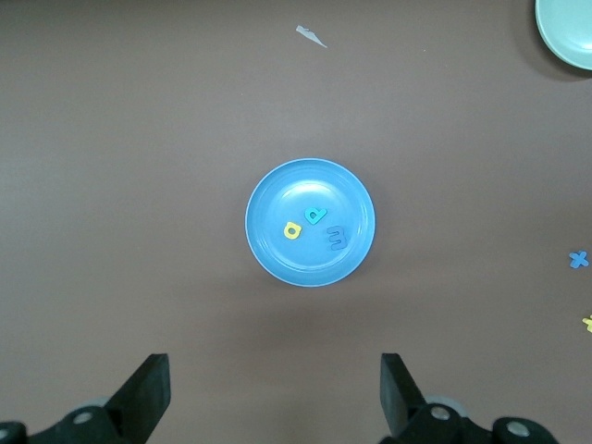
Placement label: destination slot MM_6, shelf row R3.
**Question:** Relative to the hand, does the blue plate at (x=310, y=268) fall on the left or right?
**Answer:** right

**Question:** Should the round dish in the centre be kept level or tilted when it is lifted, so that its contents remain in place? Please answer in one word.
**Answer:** Level

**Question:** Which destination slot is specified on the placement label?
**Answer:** MM_6

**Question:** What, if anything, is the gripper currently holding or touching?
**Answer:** Nothing

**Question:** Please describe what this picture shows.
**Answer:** An open two-fingered gripper is positioned above a plain grey-brown surface on which there are a round blue plate holding small colourful letter-shaped pieces, part of a pale green dish, a scrap of white material and two small cross-shaped pieces.

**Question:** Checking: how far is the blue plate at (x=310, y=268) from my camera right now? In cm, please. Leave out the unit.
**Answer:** 56.8

